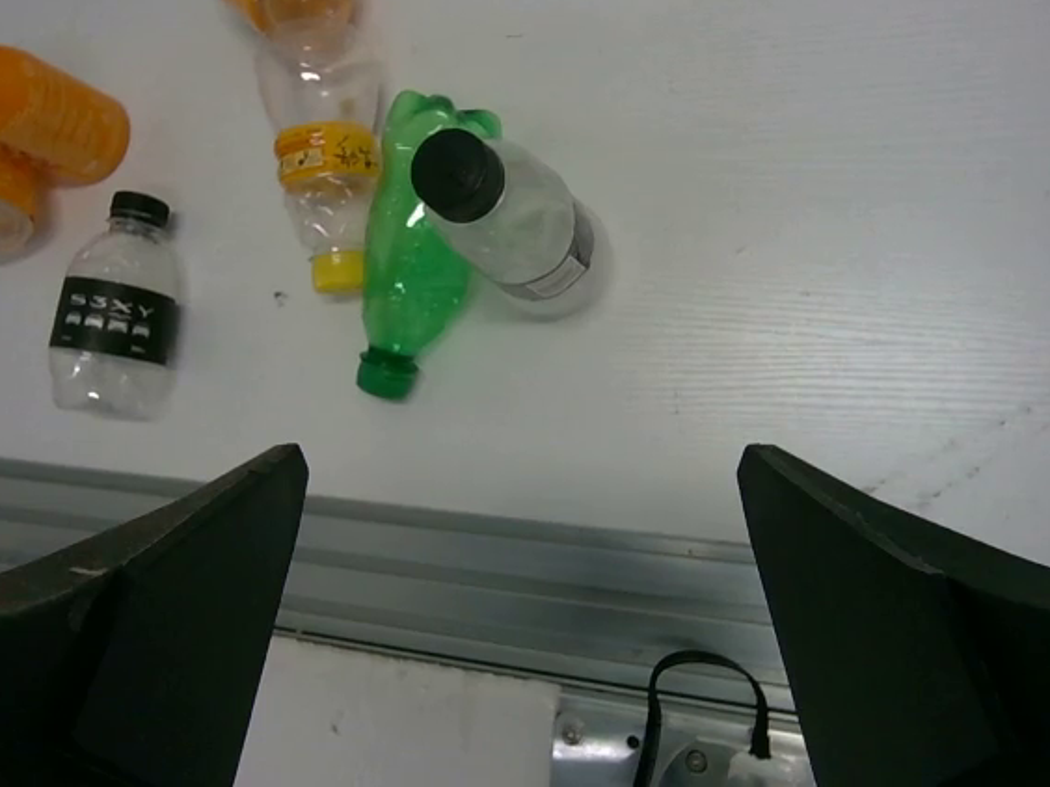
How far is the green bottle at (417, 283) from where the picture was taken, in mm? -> I'd estimate 369 mm.
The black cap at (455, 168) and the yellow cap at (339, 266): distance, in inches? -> Just about 6.5 in.
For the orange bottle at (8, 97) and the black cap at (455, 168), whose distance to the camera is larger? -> The orange bottle is further.
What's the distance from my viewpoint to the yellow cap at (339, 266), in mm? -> I'd say 393 mm.
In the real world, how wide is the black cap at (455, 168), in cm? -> That'd be about 3.2 cm.
